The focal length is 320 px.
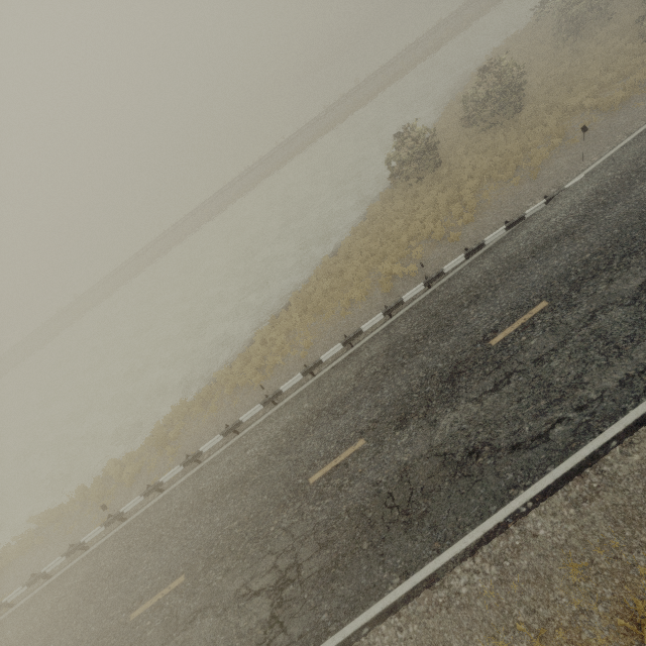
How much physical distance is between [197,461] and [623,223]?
17945 millimetres

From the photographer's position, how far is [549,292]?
10594mm

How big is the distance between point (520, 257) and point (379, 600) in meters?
11.7

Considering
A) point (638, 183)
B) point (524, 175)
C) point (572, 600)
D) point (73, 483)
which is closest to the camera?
point (572, 600)

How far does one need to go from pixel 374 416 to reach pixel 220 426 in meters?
7.49

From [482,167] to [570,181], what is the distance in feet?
15.3

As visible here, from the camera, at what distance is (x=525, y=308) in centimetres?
1066

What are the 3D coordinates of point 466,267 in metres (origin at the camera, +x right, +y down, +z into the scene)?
(5.83, -2.23, 13.09)

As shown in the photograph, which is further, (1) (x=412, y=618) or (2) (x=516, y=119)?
(2) (x=516, y=119)

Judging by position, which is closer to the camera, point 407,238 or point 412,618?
point 412,618

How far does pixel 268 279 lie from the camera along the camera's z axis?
855 inches

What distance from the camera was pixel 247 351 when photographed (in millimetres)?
16703

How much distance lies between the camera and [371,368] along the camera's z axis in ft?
40.0

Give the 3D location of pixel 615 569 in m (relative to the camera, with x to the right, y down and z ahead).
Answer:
(5.91, 4.99, 6.53)

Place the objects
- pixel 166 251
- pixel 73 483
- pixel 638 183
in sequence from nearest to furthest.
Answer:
pixel 638 183
pixel 73 483
pixel 166 251

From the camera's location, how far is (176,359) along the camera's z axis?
21203mm

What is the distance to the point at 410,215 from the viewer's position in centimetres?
1741

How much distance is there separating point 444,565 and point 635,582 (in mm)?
3570

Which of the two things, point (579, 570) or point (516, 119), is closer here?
point (579, 570)

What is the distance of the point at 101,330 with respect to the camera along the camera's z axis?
32.2 meters
